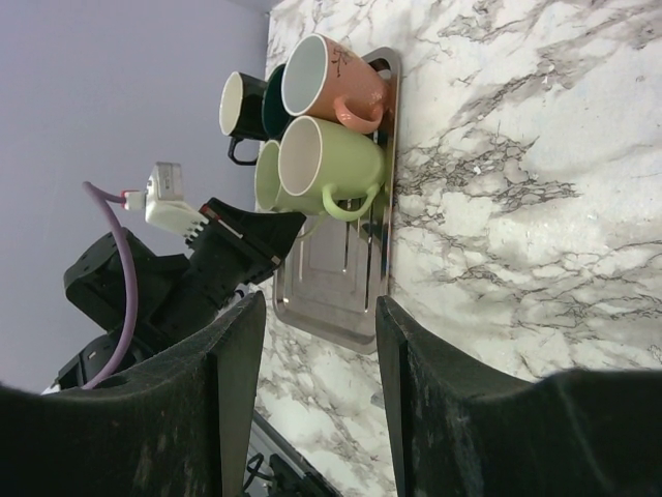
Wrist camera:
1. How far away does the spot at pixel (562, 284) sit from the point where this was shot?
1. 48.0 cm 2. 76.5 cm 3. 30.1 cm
3.
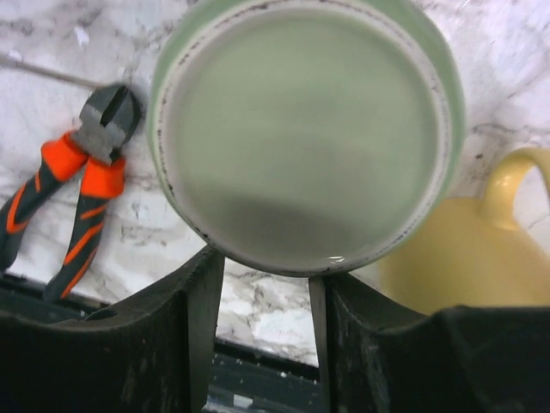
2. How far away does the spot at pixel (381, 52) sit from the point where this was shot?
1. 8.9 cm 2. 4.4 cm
1.
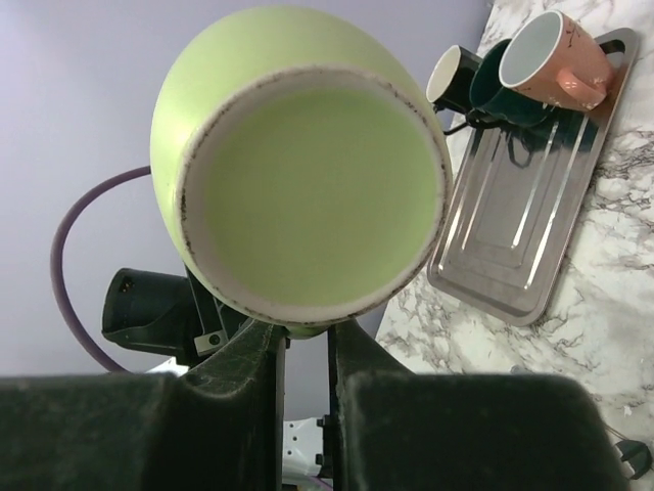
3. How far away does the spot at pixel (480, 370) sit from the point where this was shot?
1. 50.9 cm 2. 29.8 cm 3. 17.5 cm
1.
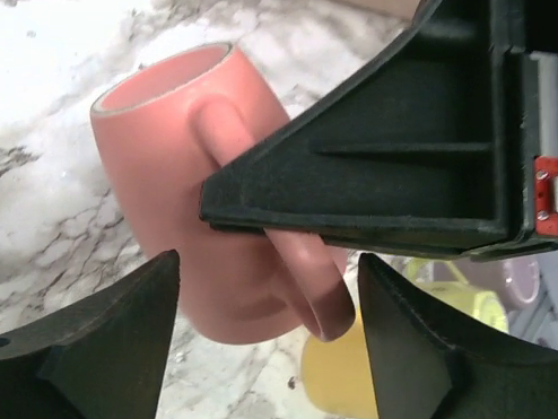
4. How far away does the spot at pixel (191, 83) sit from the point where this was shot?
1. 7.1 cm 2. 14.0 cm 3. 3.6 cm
2.
